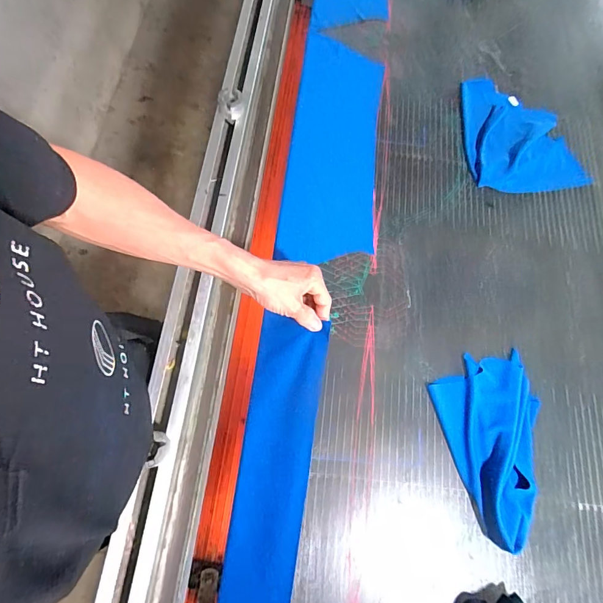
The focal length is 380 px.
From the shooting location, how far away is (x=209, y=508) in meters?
0.697

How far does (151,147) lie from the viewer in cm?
152.1

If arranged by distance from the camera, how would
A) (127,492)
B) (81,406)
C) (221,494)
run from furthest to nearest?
1. (221,494)
2. (127,492)
3. (81,406)

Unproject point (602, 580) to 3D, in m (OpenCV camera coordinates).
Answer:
(0.357, 0.329, 0.445)

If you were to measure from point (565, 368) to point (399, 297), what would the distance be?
24.2 centimetres

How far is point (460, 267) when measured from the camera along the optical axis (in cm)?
55.6

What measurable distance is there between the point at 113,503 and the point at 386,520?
0.308 m

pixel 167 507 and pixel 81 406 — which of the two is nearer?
pixel 81 406

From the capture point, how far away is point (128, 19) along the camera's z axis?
150.1 centimetres

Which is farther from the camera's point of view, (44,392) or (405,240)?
(405,240)

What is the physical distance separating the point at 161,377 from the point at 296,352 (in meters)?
0.168

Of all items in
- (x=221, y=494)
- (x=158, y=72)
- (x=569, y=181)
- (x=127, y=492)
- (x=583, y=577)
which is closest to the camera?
(x=127, y=492)

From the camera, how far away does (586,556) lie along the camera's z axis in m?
0.452

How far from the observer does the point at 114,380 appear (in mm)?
309

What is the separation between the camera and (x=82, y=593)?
1.033 metres

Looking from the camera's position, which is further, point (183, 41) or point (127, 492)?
point (183, 41)

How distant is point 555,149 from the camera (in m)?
0.609

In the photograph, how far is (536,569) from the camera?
0.448 metres

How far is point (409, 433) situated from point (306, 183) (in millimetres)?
405

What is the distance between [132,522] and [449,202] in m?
0.611

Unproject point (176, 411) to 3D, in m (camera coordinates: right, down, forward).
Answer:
(-0.152, 0.134, 0.468)

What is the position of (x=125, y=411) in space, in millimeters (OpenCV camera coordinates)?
(-151, 95, 331)

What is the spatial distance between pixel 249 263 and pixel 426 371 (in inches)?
11.20
